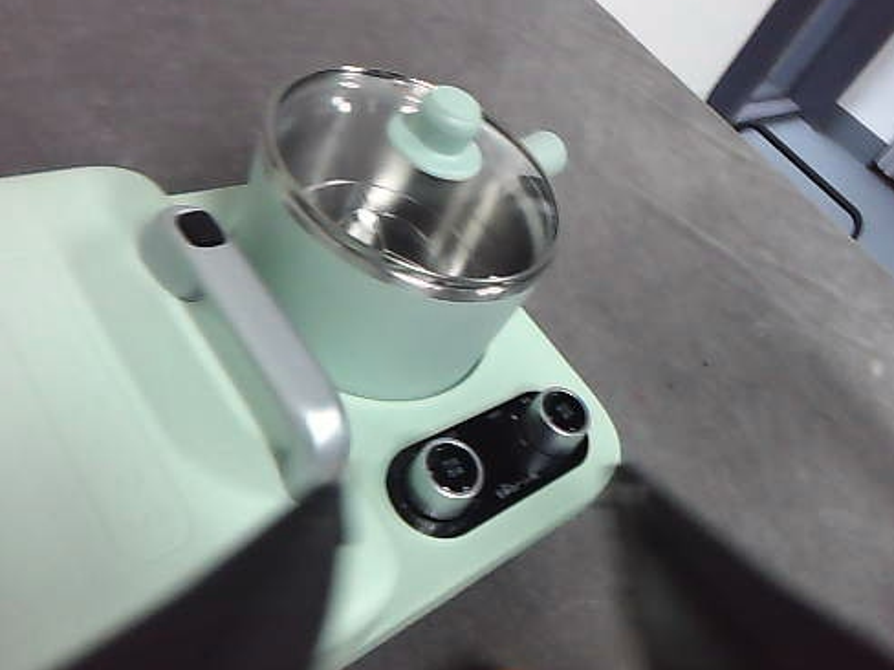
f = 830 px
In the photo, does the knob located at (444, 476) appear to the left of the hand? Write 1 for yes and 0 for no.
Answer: 1
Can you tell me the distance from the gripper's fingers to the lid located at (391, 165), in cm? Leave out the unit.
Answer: 31.4
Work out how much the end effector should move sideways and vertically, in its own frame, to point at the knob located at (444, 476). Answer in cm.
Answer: 1.8 to the left and 14.2 down
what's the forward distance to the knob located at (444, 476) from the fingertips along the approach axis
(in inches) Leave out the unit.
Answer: 8.8
